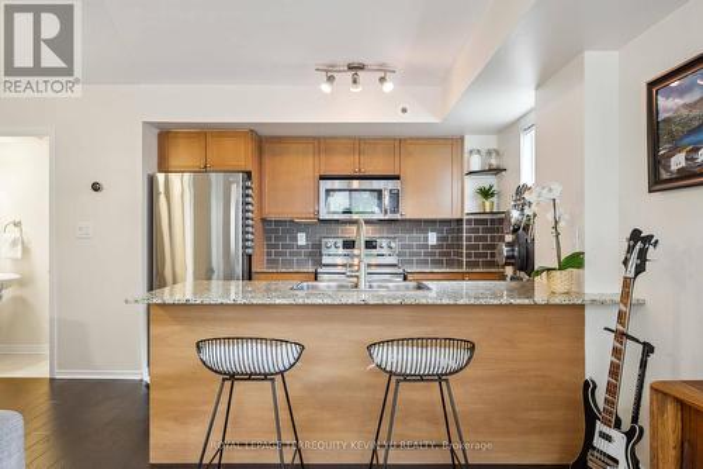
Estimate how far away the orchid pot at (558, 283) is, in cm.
264.1
